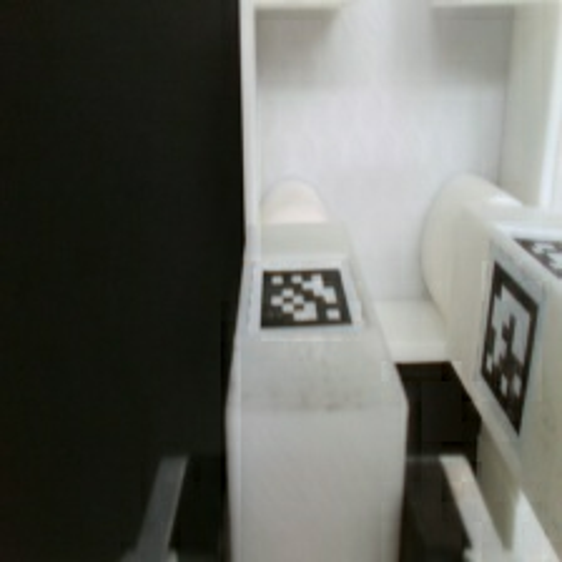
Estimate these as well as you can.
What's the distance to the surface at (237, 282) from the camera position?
From the lens, the surface at (237, 282) is about 161mm away.
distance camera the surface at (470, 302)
In this image, the depth of the surface at (470, 302) is roughly 121mm.
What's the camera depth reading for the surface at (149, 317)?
The depth of the surface at (149, 317) is 163mm.
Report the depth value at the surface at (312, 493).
The photo places the surface at (312, 493) at a depth of 64mm.
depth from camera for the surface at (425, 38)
The z-distance from the camera to the surface at (425, 38) is 143mm.
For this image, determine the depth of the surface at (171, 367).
Seen from the camera, the surface at (171, 367) lies at a depth of 167mm.
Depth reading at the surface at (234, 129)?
The surface at (234, 129) appears at a camera distance of 150mm.
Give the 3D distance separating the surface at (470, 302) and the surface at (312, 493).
The distance of the surface at (470, 302) from the surface at (312, 493) is about 79mm.
